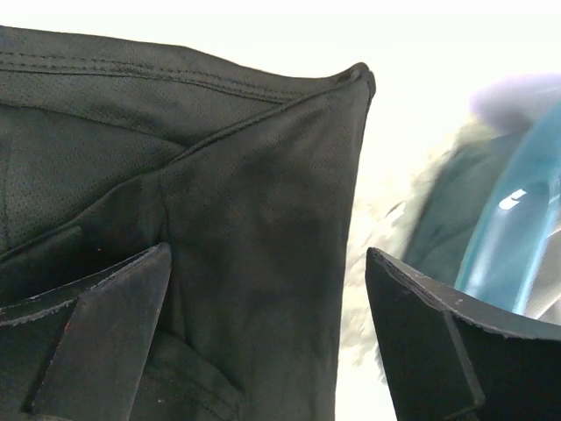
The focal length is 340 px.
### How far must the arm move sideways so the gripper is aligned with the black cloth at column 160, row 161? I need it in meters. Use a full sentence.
With respect to the gripper tips, the lateral displacement of the black cloth at column 160, row 161 is 0.042 m to the left.

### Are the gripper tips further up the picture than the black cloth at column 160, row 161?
No.

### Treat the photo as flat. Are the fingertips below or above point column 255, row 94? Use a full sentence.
In the photo, the fingertips are below point column 255, row 94.

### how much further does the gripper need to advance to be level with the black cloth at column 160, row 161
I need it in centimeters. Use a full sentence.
Projected onto the approach axis, the distance from the fingertips to the black cloth at column 160, row 161 comes to 2.1 cm.

